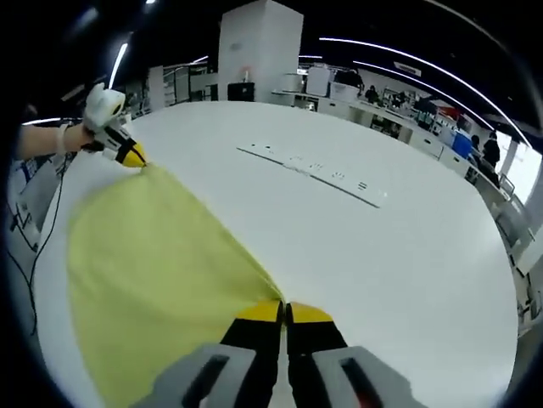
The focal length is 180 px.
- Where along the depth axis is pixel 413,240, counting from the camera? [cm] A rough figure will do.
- About 19 centimetres
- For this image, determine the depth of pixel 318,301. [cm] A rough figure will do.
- About 13 centimetres
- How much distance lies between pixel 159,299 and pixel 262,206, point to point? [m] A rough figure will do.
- About 0.15 metres
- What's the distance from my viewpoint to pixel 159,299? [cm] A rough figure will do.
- About 11 centimetres
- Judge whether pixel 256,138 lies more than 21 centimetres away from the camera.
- Yes
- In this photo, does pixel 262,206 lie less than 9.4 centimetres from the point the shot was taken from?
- No
